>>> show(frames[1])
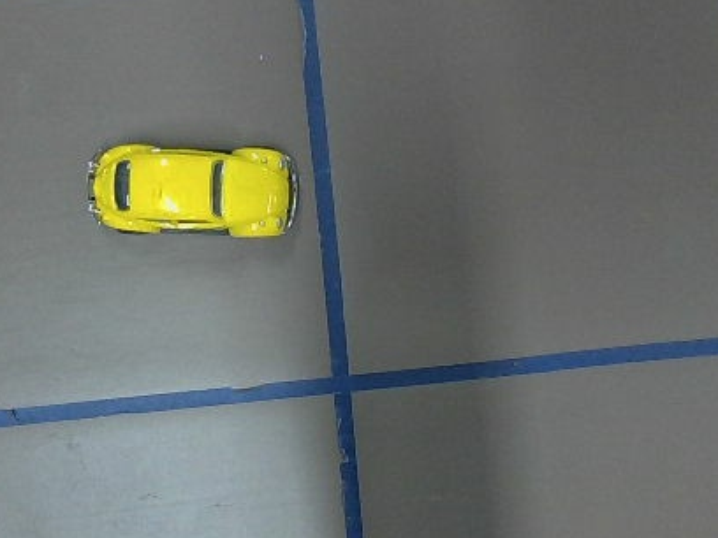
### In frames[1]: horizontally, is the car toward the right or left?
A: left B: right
A

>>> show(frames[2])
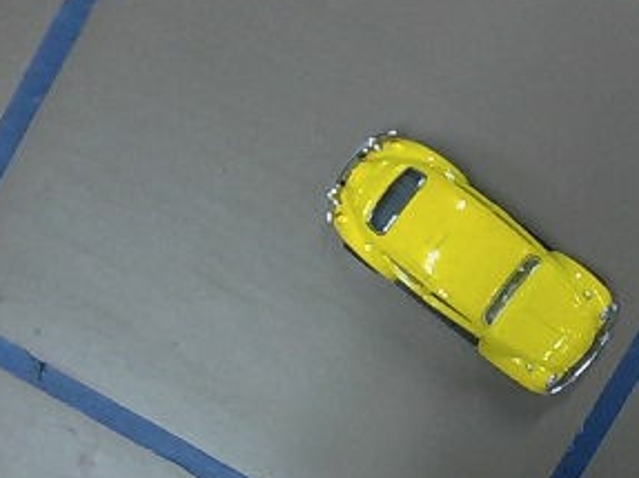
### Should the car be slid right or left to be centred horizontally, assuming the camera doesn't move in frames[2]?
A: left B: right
A

